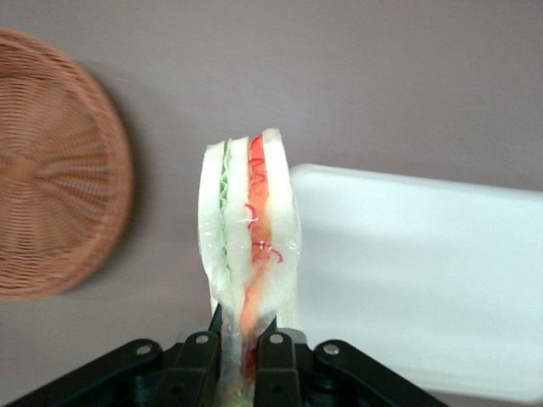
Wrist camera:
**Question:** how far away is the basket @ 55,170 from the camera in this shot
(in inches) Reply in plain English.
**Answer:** Roughly 15.5 inches from the viewpoint.

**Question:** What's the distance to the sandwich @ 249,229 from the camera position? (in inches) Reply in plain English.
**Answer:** Depth: 5.7 inches.

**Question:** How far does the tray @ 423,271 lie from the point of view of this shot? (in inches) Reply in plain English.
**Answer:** Somewhere near 16.2 inches.

